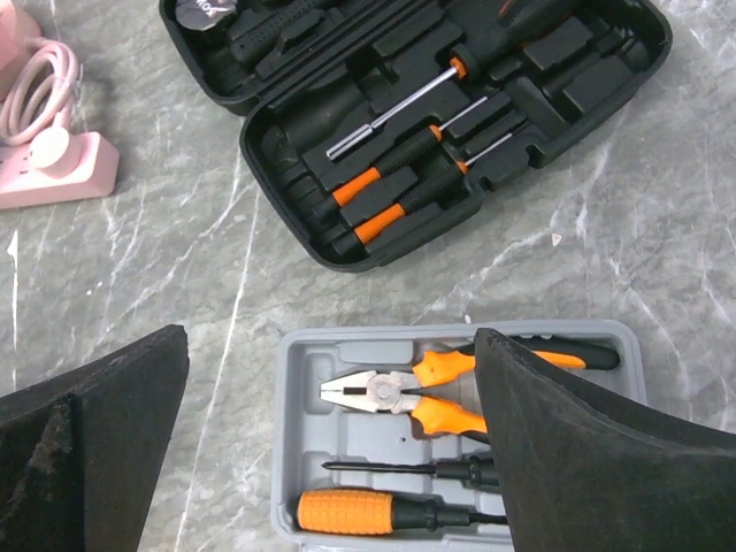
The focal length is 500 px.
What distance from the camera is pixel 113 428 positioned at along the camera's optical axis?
0.329 feet

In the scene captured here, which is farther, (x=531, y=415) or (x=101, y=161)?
(x=101, y=161)

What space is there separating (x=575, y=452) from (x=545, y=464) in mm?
14

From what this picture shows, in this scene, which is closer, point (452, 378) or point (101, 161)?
point (452, 378)

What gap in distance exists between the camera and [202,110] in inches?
15.28

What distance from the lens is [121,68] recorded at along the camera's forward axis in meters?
0.417

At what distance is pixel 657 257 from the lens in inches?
11.64

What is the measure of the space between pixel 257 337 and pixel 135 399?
22.5 cm

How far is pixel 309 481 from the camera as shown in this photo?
29.6 centimetres

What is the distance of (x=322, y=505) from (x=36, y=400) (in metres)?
0.220

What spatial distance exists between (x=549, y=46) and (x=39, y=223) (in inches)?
15.90

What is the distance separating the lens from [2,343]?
0.376m

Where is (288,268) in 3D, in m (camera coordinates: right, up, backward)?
(-0.055, 0.005, -0.341)

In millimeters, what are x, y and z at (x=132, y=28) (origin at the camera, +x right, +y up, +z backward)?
(-207, 217, -425)

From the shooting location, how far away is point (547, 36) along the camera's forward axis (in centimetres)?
31.5

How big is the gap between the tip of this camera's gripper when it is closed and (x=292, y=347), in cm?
16.3

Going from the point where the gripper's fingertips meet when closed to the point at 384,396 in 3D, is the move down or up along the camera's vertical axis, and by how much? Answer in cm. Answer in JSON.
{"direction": "down", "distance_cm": 5.1}

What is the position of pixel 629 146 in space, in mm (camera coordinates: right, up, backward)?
(162, 80, -314)

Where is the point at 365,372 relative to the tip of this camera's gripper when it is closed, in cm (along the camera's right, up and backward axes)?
(1.0, -3.9, -14.7)

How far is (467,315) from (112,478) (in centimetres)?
23.9

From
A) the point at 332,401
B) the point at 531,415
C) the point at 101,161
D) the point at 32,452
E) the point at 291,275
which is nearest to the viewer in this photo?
the point at 32,452

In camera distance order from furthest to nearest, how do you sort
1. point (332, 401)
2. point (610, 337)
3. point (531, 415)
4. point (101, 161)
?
1. point (101, 161)
2. point (332, 401)
3. point (610, 337)
4. point (531, 415)

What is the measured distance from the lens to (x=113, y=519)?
0.101m

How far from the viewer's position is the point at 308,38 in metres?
0.357

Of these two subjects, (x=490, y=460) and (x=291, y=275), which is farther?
(x=291, y=275)

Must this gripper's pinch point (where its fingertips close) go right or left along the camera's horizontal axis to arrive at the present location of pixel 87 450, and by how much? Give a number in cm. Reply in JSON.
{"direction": "left", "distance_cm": 4.0}

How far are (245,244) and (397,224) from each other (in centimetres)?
11.5
